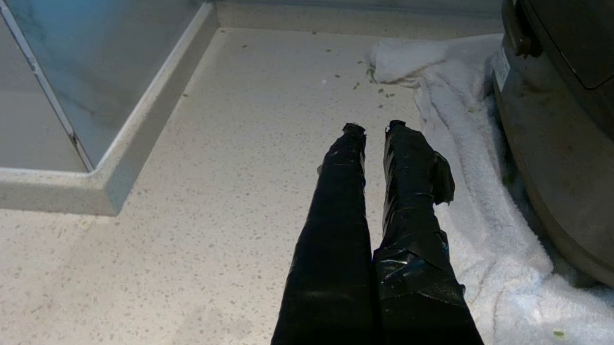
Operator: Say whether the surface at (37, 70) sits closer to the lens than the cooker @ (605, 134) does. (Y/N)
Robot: N.
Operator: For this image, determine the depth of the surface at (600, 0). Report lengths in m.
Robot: 0.277
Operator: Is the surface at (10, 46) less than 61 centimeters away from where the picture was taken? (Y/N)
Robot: Y.
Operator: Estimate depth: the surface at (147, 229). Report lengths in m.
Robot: 0.373
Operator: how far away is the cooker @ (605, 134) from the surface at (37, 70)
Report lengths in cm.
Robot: 38.7
